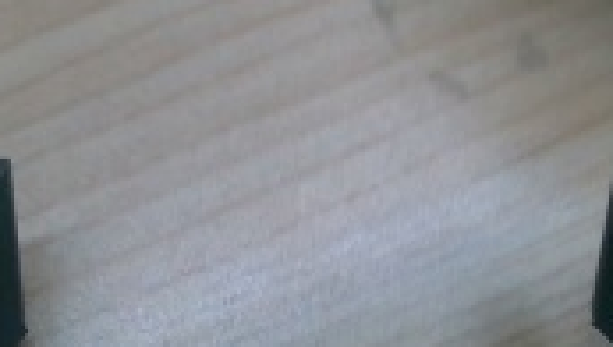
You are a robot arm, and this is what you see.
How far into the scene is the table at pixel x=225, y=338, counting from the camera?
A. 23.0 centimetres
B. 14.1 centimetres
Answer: B
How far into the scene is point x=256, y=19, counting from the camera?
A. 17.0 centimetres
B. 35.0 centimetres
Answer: A
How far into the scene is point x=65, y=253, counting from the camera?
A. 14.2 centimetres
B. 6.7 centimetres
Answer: A
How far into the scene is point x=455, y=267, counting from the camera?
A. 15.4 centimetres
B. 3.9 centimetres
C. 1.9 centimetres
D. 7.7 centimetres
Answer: A
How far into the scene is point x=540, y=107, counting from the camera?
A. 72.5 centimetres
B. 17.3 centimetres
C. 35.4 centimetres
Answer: B
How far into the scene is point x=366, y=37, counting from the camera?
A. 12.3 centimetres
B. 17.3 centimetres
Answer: B
